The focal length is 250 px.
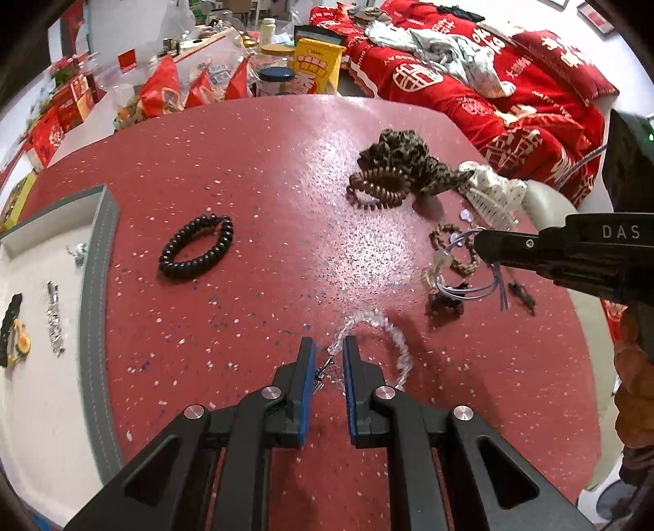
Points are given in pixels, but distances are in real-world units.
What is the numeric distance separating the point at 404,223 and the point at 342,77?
1952mm

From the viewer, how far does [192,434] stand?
2.22 inches

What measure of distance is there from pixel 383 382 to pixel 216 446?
0.211 feet

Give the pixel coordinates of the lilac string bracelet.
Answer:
(469,286)

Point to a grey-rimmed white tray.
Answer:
(97, 261)

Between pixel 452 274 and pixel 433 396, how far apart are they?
0.11 m

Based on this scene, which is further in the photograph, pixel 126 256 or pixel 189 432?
pixel 126 256

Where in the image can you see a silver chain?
(53, 322)

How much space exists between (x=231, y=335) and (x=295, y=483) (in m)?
0.11

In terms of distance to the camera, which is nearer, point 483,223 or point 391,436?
point 391,436

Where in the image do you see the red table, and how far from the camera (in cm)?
[254, 172], 21.8 cm

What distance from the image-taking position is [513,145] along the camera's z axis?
2.029ft

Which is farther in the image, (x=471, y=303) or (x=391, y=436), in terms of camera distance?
(x=471, y=303)

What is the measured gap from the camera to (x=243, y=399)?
7.4 centimetres

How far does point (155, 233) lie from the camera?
17.0 centimetres

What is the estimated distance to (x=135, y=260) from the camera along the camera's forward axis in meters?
0.16

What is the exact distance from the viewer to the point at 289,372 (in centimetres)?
9.4

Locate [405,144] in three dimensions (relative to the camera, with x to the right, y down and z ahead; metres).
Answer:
(0.080, -0.142, 0.230)

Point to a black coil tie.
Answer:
(198, 247)

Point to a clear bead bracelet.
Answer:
[384,326]

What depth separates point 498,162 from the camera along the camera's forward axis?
0.70m

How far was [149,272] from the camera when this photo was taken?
0.16 meters

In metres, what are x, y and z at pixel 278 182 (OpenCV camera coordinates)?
(-0.047, -0.089, 0.217)
